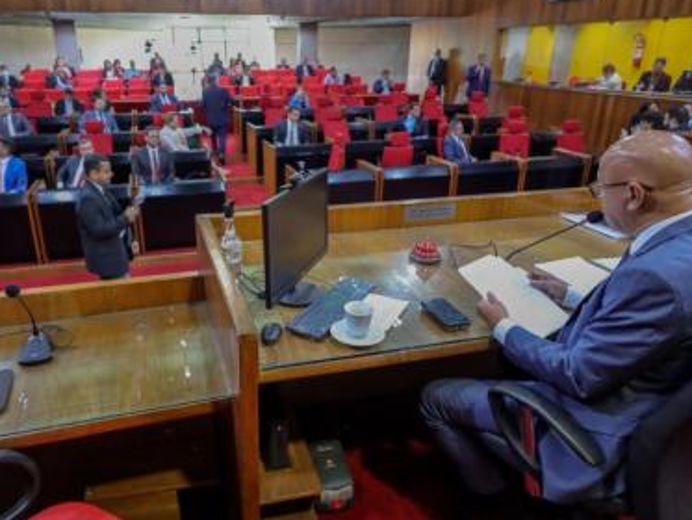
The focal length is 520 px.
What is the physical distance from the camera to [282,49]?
1570cm

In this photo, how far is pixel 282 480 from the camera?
73.1 inches

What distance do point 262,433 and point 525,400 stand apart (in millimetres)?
926

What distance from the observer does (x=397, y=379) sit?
2600 mm

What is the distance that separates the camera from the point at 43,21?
11541 mm

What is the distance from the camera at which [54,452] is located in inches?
73.1

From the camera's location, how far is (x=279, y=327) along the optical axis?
1665 mm

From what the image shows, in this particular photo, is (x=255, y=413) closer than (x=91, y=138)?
Yes

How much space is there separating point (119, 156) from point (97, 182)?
2.54m

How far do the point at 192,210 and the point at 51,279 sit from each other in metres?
1.29

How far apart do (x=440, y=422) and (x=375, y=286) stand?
21.1 inches

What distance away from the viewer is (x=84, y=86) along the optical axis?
10.9m

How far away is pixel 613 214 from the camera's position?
1.53 metres

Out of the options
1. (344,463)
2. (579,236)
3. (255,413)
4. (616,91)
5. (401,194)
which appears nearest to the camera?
(255,413)

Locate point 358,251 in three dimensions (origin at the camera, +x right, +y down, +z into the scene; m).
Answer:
(0.05, -0.04, 2.38)

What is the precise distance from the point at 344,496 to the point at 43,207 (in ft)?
11.1

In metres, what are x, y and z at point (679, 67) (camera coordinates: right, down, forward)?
(5.91, -3.44, 10.04)

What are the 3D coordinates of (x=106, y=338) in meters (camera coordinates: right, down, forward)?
(-0.85, 0.28, 1.76)

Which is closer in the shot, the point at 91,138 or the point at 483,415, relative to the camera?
the point at 483,415

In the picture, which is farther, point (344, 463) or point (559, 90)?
point (559, 90)

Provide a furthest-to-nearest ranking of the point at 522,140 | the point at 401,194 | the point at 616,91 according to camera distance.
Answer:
the point at 616,91 → the point at 522,140 → the point at 401,194

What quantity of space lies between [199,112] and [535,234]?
10.4 metres

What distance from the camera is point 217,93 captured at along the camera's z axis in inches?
307
